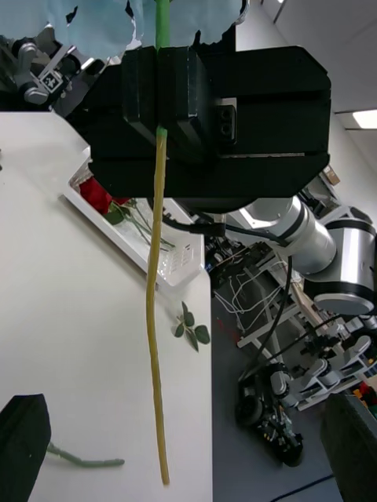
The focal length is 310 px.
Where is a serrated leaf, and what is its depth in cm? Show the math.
Position in the image: (202, 333)
Opposite edges: (199, 325), (204, 343)
Apparent span = √((204 − 199)² + (343 − 325)²) = 19 px
Real span ≈ 4.5 cm
Depth = focal length × real span / apparent span = 310 × 4.5 / 19 = 73.4 cm
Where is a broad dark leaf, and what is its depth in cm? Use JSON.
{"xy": [180, 330], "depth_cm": 69.3}
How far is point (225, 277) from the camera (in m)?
1.189
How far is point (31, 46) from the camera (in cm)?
171.3
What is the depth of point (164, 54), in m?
0.095
